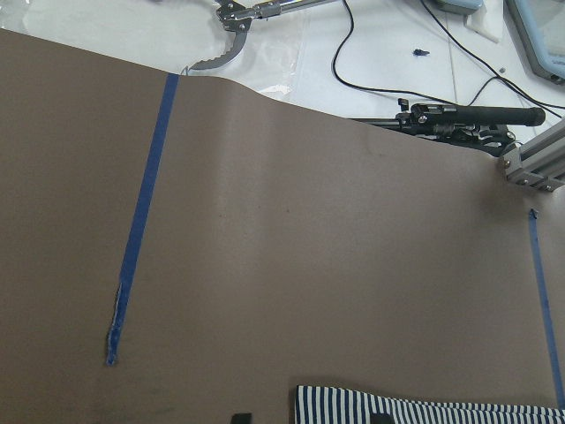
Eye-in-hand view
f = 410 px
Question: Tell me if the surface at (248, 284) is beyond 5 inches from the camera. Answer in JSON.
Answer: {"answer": true}

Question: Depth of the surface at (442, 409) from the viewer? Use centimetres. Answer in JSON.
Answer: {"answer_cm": 34.1}

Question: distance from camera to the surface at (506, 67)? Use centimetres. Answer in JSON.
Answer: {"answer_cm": 71.3}

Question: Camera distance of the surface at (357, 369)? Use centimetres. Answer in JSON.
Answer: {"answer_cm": 33.4}

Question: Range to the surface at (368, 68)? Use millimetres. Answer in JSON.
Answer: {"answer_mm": 615}

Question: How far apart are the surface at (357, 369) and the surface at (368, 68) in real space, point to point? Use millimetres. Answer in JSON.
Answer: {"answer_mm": 450}

